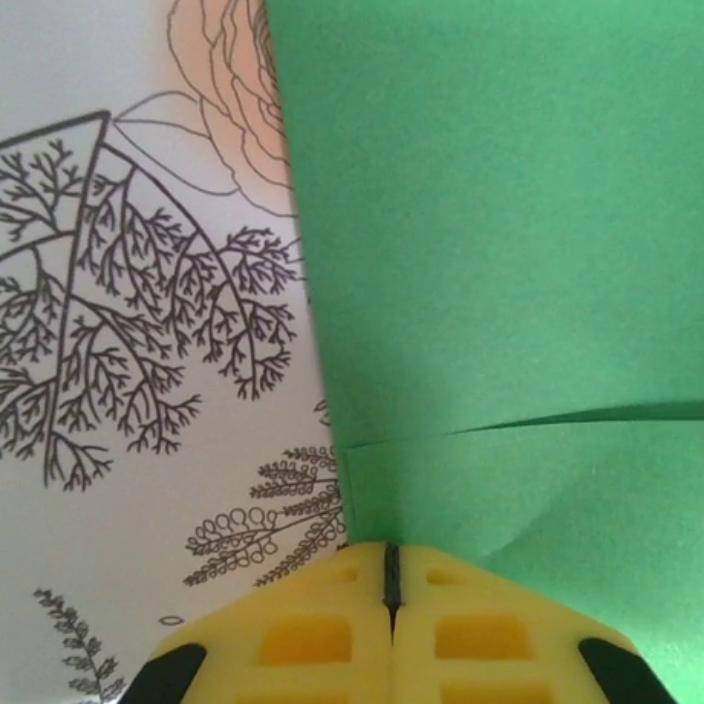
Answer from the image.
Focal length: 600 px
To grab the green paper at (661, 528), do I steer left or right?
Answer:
right
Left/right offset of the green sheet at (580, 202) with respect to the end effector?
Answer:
2.8 cm right
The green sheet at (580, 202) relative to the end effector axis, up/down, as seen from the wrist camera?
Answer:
5.4 cm up
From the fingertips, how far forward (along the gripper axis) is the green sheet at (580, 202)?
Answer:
1.9 cm
